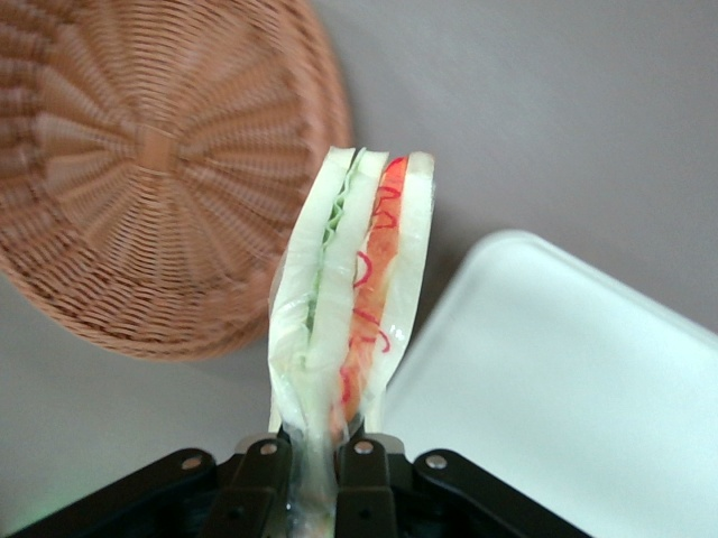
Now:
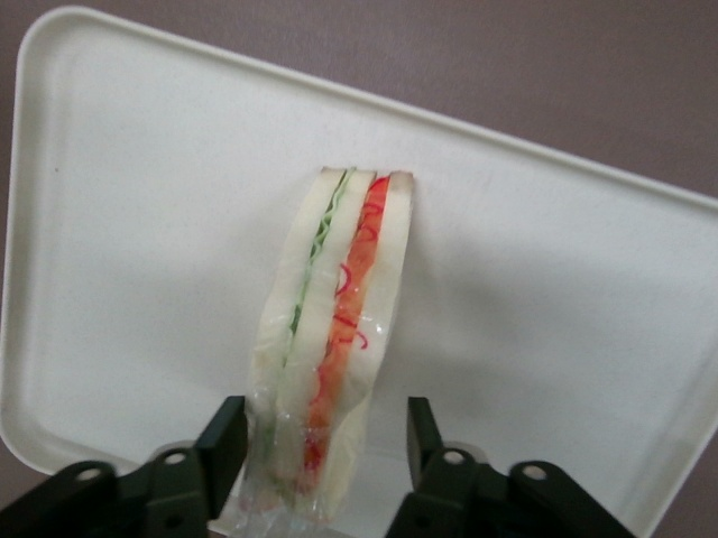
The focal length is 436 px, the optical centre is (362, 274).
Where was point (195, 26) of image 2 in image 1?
[601, 253]
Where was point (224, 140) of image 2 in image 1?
[591, 328]
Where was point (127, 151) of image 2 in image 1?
[513, 316]
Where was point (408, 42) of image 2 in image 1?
out of view
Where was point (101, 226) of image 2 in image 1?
[470, 357]
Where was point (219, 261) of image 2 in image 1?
[551, 400]
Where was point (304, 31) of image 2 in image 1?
[681, 278]
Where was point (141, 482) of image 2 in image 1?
on the gripper
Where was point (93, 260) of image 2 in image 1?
[453, 376]
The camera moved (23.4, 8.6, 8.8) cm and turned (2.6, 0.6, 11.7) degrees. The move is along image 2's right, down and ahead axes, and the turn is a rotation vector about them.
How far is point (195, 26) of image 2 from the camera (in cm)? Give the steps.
Match in image 1: (601, 253)
Lens distortion: small
Corrected for the turn = (601, 253) rotated by (-2.6, -0.6, -11.7) degrees = (587, 226)
Parallax in x = 587 − 195 = 392 px
Pixels from centre = 587 − 362 = 225 px
Depth = (focal length × move right − pixels from centre × move ahead) / parallax = (436 × 23.4 − 225 × 8.8) / 392 = (10202.4 − 1980) / 392 = 8222.4 / 392 = 21.0 cm
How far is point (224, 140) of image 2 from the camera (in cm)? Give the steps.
Match in image 1: (591, 328)
Lens distortion: small
Corrected for the turn = (591, 328) rotated by (-2.6, -0.6, -11.7) degrees = (594, 301)
Parallax in x = 594 − 224 = 370 px
Pixels from centre = 594 − 362 = 232 px
Depth = (focal length × move right − pixels from centre × move ahead) / parallax = (436 × 23.4 − 232 × 8.8) / 370 = (10202.4 − 2041.6) / 370 = 8160.8 / 370 = 22.1 cm
